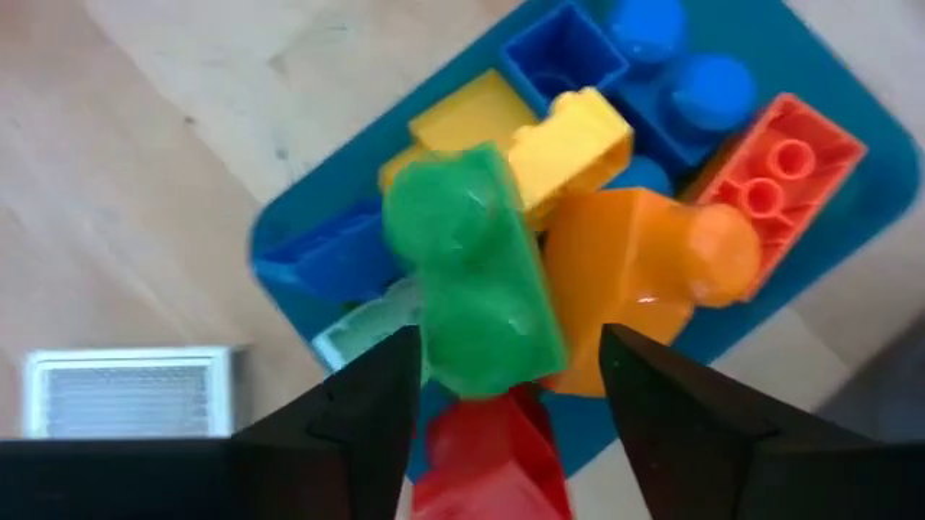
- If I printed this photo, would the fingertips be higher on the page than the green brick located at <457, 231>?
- No
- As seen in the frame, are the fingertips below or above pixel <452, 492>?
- Above
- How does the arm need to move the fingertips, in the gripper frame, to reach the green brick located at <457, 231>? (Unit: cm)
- Left 1.2 cm, up 2.3 cm, forward 1.4 cm
